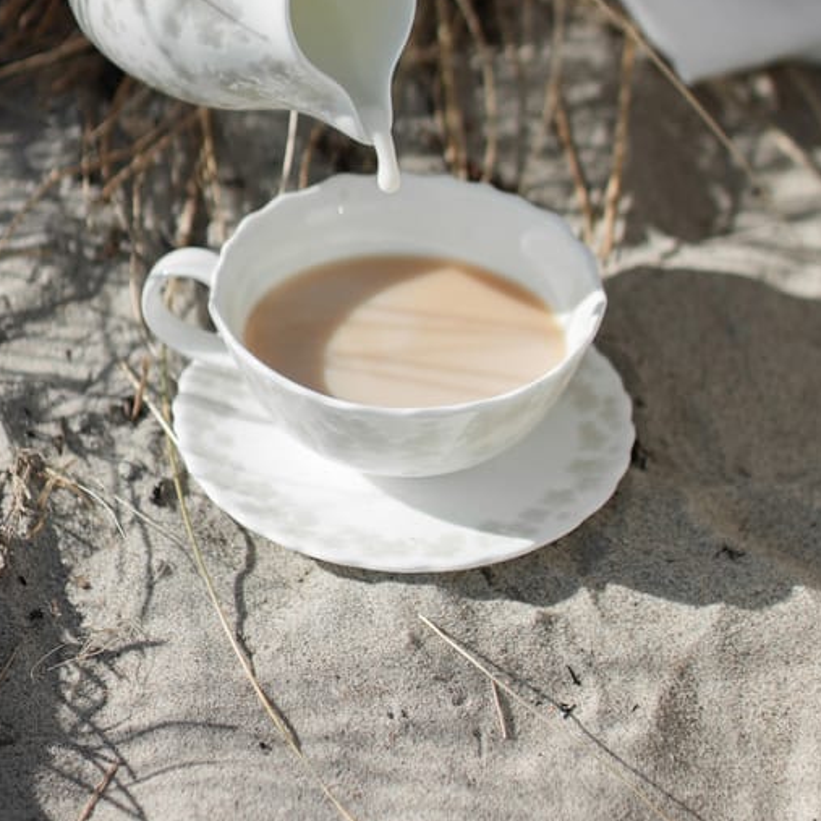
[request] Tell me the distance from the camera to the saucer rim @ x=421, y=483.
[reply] 70.5 cm
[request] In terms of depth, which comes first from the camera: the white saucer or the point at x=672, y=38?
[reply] The white saucer
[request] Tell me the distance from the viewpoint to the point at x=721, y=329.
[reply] 80.3 cm
